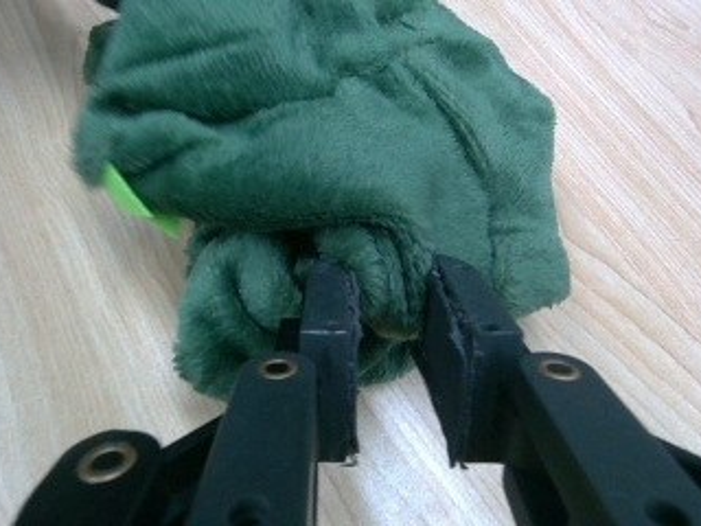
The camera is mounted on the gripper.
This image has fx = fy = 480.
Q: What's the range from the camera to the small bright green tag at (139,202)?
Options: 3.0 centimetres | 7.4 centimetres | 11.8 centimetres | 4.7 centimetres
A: 11.8 centimetres
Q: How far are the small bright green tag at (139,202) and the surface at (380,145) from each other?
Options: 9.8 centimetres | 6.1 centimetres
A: 6.1 centimetres
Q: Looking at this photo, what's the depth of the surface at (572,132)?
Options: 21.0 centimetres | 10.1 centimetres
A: 21.0 centimetres
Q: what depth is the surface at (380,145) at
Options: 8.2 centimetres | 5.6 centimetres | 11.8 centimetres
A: 11.8 centimetres
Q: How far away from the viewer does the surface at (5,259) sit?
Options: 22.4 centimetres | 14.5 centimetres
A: 14.5 centimetres
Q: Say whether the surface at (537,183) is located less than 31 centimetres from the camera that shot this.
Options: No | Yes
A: Yes
